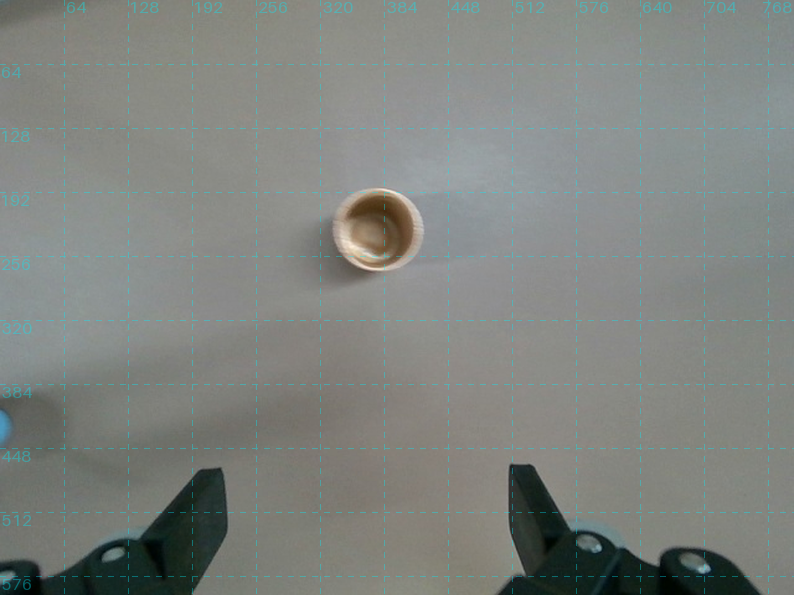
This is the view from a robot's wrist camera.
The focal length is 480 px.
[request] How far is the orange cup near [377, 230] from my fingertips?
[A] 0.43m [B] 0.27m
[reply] A
